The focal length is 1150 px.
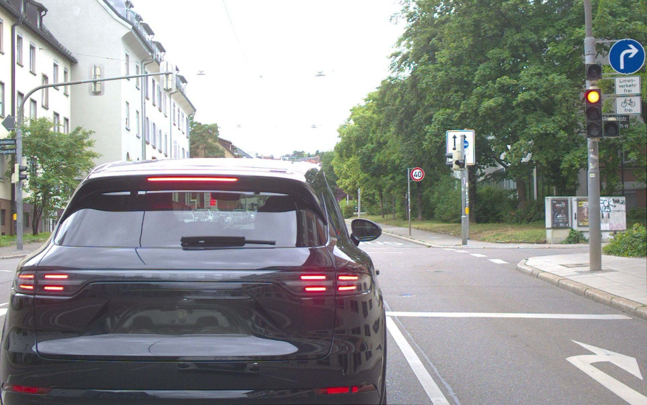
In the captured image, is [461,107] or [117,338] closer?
[117,338]

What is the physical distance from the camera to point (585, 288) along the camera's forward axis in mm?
17167

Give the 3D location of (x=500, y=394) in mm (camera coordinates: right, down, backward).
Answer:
(1350, 1459, -8679)

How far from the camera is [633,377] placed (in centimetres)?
953

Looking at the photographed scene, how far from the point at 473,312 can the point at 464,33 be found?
30.4 m

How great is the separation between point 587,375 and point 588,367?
46 centimetres

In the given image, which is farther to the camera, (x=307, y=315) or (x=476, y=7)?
(x=476, y=7)

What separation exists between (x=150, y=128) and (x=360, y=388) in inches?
2827

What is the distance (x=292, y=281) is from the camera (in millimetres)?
5414

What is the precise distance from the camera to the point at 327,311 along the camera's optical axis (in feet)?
18.1

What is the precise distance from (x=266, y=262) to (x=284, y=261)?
0.17 m

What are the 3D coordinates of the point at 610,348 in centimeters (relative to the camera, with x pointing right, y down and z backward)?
(282, 145, -1128)

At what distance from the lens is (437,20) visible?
176ft

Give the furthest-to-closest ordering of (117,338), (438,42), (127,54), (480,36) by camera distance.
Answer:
(127,54)
(438,42)
(480,36)
(117,338)

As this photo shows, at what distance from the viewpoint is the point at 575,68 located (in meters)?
41.5

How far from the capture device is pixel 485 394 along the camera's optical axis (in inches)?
338

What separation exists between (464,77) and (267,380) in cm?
3915

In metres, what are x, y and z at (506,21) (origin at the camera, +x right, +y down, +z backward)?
(6.76, -6.40, -42.15)

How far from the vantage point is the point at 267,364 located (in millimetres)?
5326

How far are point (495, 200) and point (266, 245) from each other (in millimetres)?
56187

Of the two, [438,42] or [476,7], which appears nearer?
[476,7]

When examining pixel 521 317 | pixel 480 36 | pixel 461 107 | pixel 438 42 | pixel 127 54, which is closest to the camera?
pixel 521 317

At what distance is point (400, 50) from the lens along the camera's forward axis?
6195 centimetres
